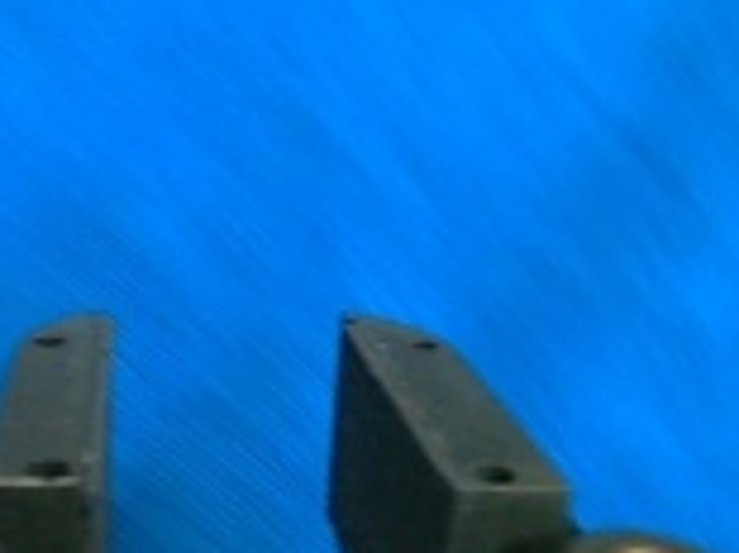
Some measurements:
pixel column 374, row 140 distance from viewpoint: 8.9 inches
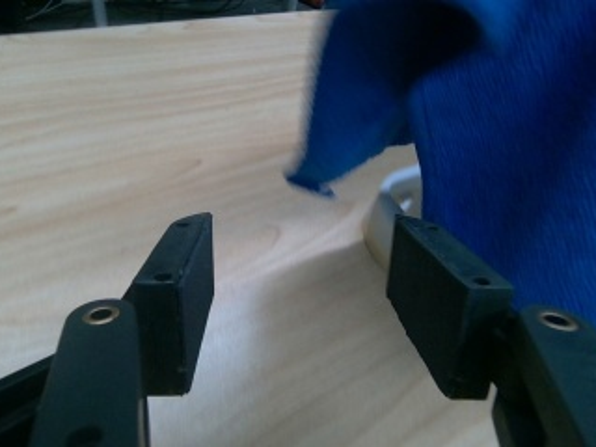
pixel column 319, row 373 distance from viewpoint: 6.6 inches
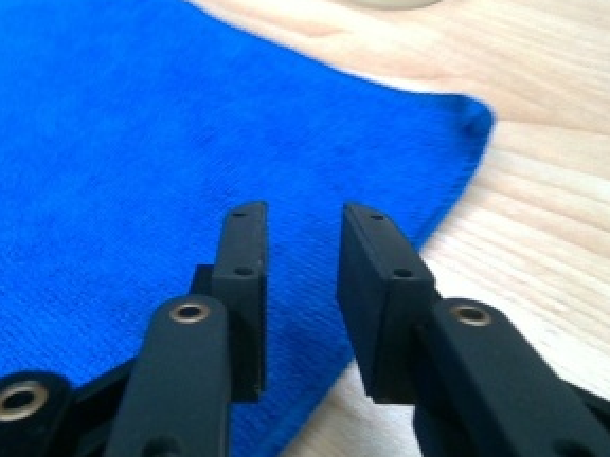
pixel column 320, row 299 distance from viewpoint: 4.7 inches
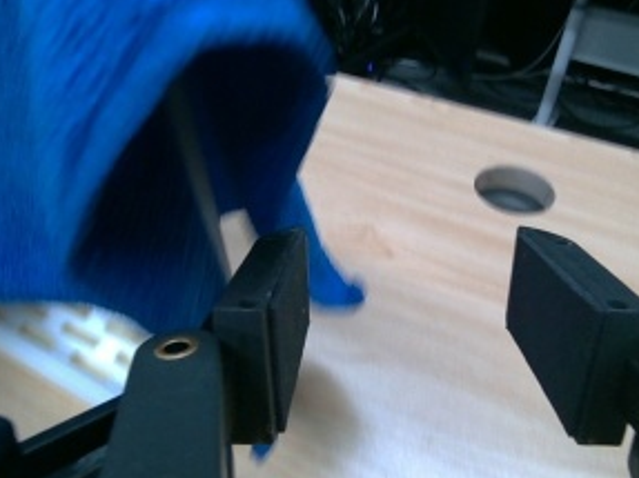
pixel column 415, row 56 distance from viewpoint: 75.6 inches
